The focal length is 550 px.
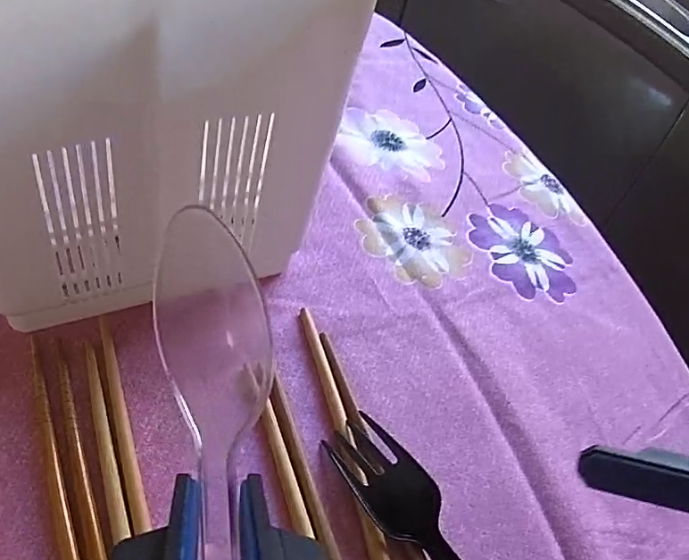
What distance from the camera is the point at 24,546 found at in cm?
15.3

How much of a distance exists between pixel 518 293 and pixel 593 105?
19.13 inches

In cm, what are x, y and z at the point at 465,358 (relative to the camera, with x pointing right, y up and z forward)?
(5.9, -3.6, 25.8)

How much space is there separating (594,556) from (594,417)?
73 mm

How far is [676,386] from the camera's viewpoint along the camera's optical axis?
294 mm

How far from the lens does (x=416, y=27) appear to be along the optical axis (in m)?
0.765

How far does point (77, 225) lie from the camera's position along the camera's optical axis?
0.169 m

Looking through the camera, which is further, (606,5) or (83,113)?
(606,5)

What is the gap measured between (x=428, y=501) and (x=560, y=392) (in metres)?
0.110

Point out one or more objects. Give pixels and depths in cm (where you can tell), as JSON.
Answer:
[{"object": "clear spoon", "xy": [215, 345]}, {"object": "white caddy", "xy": [130, 86], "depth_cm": 13.8}]

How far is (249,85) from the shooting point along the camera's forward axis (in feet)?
0.521

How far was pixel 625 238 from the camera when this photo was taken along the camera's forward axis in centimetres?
70.6

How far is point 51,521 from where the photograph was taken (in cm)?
16.2

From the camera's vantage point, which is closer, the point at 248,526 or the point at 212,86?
the point at 248,526

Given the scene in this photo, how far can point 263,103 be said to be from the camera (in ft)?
0.550

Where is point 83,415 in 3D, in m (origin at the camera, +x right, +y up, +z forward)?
(-0.100, -0.052, 0.191)

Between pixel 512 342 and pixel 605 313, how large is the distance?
0.084 meters

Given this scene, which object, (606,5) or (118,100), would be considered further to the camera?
(606,5)
